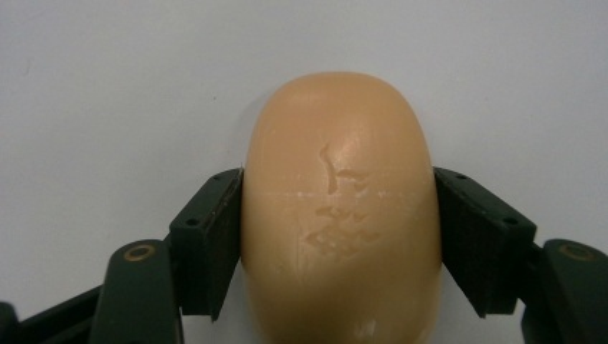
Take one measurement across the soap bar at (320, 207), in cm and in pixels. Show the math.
Actual size ≈ 4.9 cm
Opposite edges: (243, 207), (436, 207)
Size in the image = 436 - 243 = 193 px
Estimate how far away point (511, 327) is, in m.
0.09
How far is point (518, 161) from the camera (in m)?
0.11
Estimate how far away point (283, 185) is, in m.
0.07
